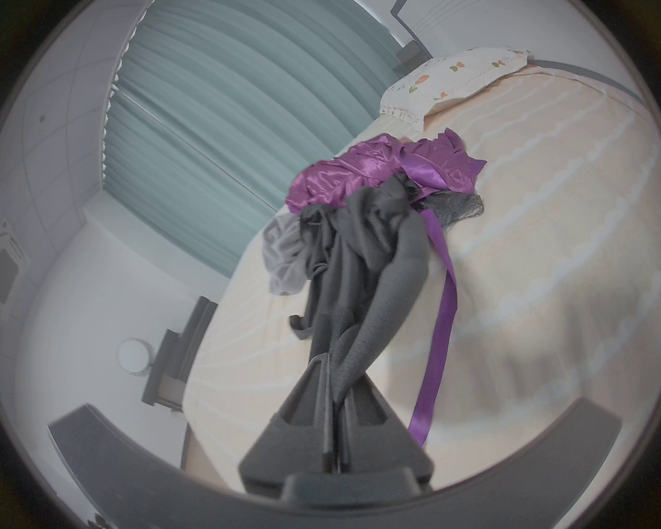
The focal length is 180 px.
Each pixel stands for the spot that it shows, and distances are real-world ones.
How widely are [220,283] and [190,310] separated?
61.3 centimetres

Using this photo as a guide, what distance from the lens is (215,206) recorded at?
1.674 metres

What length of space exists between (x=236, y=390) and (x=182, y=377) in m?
2.323

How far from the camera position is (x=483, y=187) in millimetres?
169

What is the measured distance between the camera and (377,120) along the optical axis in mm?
775

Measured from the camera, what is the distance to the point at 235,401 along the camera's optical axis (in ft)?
1.060

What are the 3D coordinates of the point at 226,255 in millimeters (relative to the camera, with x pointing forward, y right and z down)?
(2246, -1421, -131)

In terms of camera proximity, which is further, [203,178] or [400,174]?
[203,178]

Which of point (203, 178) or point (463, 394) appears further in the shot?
point (203, 178)

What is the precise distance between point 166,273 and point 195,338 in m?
0.979

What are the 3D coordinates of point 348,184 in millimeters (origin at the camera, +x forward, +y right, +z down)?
(316, 35, -150)

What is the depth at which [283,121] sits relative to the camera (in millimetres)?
1089

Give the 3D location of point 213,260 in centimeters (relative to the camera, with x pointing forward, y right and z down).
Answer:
(234.2, -170.5, -6.5)

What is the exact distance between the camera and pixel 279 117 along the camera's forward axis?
106.7 cm

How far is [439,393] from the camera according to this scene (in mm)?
111

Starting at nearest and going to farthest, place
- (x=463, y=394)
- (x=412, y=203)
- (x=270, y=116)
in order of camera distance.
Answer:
(x=463, y=394) < (x=412, y=203) < (x=270, y=116)

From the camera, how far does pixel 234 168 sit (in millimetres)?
1371

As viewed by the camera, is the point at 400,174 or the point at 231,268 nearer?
the point at 400,174

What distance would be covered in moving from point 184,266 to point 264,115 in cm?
228.4

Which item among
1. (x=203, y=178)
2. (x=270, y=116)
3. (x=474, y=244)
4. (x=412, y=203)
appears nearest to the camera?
(x=474, y=244)

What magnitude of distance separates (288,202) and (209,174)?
1.645 metres

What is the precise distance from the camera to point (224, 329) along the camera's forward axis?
2.270 ft

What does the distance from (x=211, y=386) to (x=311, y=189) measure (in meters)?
0.714
